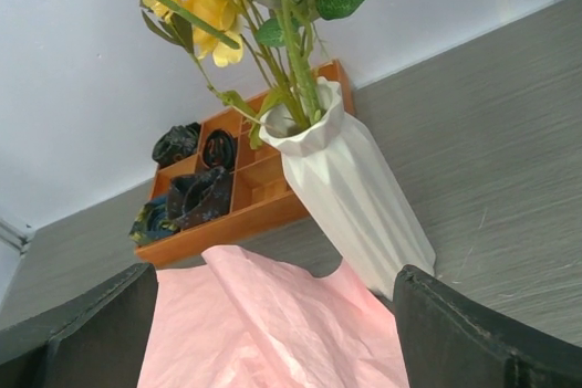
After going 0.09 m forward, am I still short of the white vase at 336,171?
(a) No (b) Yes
(b) Yes

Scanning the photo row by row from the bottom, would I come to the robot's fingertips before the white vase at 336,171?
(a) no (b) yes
(b) yes

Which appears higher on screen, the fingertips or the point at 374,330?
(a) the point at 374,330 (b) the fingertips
(b) the fingertips

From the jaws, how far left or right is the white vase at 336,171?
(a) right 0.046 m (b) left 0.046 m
(a) right 0.046 m

